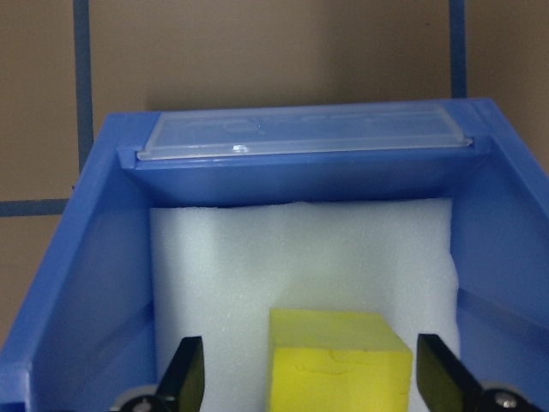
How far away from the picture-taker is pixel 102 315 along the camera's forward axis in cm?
16.5

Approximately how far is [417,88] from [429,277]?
0.120m

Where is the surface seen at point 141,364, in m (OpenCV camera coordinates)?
(-0.071, 0.082, 0.206)

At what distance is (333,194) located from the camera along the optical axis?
8.73 inches

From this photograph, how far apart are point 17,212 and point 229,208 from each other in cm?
14.3

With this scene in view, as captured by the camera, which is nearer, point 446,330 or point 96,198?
point 96,198

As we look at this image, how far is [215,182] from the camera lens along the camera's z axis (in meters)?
0.204

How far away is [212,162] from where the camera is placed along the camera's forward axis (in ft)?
0.619

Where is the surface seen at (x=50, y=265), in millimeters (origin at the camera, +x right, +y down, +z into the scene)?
(-81, 21, 141)

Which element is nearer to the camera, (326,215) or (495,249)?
(495,249)

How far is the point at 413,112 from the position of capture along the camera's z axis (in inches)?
7.97

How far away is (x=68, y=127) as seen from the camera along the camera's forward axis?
255mm

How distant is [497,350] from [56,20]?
0.318m

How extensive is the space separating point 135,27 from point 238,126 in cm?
11.7

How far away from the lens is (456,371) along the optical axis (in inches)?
4.64

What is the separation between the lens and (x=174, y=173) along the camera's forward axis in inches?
7.64

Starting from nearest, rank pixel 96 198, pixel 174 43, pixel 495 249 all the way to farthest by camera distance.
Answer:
1. pixel 96 198
2. pixel 495 249
3. pixel 174 43

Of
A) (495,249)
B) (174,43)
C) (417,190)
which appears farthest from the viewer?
(174,43)

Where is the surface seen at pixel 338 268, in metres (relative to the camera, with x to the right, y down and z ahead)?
(0.034, 0.035, 0.225)

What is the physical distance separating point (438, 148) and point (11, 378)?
0.189 m

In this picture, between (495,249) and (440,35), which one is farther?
(440,35)

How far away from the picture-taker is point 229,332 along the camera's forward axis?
0.737ft

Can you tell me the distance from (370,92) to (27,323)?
219 millimetres
